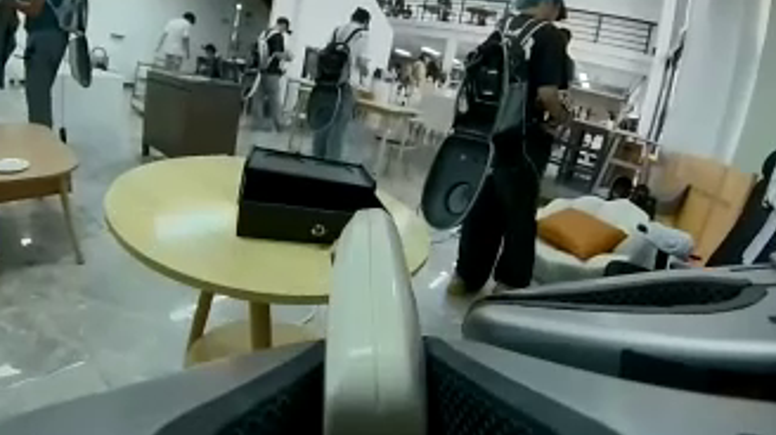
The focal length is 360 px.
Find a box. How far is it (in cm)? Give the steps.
Location: (308, 195)
Edges: (239, 191), (383, 205)
Apparent size = √((383 − 239)² + (205 − 191)²) = 145 px
True size ≈ 28.1 cm
Depth = focal length × true size ÷ apparent size = 360 × 28.1 ÷ 145 = 69.8 cm
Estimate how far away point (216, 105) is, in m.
2.652
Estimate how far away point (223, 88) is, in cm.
266.4
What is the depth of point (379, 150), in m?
3.743
